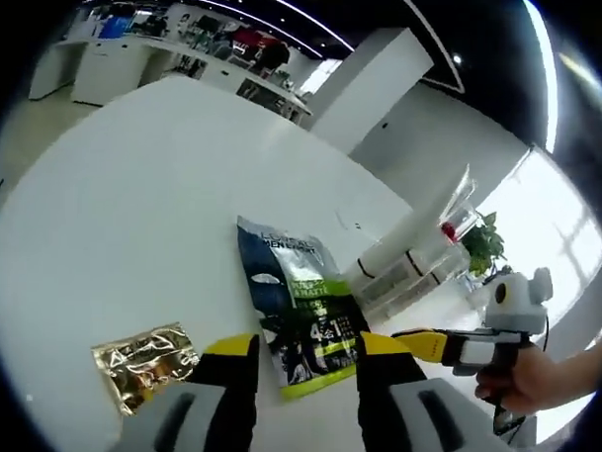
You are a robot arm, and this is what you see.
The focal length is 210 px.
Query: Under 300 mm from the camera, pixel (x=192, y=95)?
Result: no
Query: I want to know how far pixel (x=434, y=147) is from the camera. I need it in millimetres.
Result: 2307
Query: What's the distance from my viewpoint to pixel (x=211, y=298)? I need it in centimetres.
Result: 12.8
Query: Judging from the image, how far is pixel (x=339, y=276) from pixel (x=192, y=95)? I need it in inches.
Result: 20.3
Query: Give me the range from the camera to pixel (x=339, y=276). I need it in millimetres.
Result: 214
